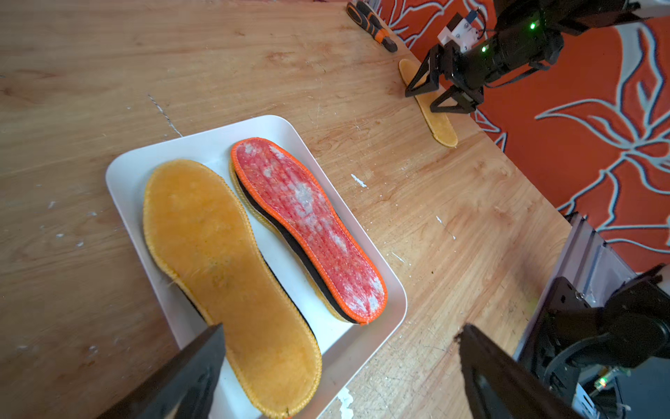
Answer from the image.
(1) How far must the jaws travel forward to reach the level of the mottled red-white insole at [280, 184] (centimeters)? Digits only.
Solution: 18.6
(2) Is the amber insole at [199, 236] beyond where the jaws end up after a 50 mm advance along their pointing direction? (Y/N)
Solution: Y
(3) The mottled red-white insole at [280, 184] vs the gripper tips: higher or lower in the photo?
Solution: higher
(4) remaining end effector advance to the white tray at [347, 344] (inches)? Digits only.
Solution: 3.6
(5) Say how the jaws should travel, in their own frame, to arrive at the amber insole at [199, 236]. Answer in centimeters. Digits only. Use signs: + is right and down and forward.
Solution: [-12.3, 3.0, 11.0]
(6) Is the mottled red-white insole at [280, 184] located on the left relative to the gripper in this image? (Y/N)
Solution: Y
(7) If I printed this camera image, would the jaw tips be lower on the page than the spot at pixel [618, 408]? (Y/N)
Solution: N
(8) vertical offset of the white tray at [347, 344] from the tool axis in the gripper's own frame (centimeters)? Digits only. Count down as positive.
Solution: 14.0
